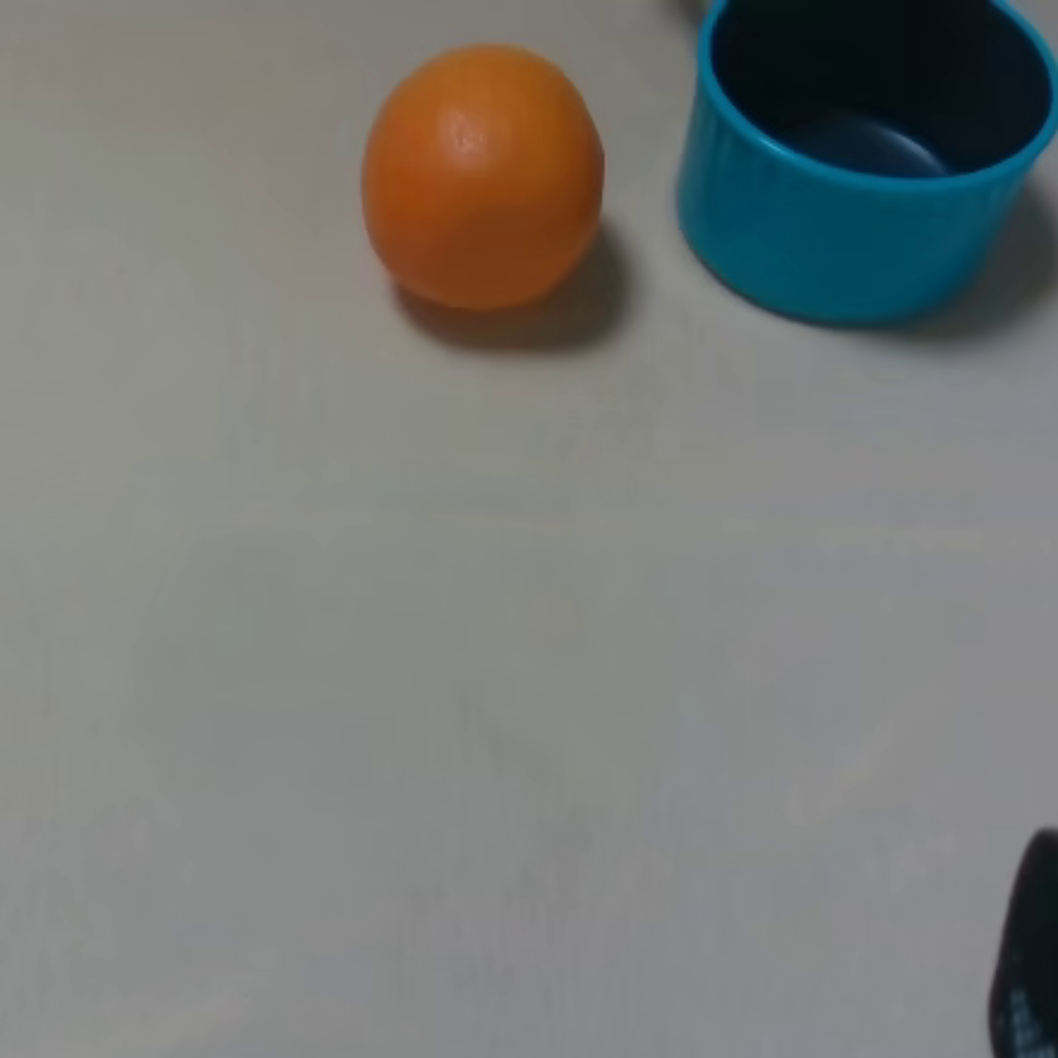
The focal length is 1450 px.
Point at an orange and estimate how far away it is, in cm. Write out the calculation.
Pixel: (481, 169)
Edge pixels: (483, 46), (483, 308)
Apparent span = 308 − 46 = 262 px
True span ≈ 6.9 cm
Depth = focal length × true span / apparent span = 1450 × 6.9 / 262 = 38.2 cm
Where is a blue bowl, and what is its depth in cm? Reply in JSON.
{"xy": [785, 185], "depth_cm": 39.8}
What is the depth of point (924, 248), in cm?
40.7
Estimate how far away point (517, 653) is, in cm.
37.8
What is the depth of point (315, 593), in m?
0.39
